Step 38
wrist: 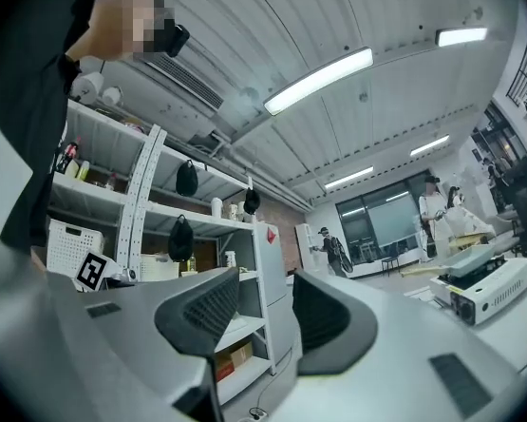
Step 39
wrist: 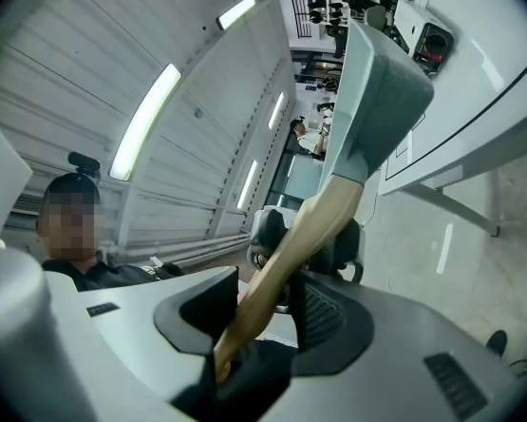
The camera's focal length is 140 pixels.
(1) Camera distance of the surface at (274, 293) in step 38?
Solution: 4.6 ft
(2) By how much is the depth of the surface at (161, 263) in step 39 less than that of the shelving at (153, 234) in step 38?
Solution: 0.8 ft
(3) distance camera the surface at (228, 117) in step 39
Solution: 8.0 ft
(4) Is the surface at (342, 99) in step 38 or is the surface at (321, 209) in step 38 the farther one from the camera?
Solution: The surface at (321, 209) in step 38
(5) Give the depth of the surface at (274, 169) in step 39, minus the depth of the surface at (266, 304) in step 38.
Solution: 9.9 ft
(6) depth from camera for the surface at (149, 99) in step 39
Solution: 2.9 ft
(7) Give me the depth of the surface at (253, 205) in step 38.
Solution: 4.5 ft
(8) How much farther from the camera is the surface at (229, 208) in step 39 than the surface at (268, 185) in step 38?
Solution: 2.4 ft
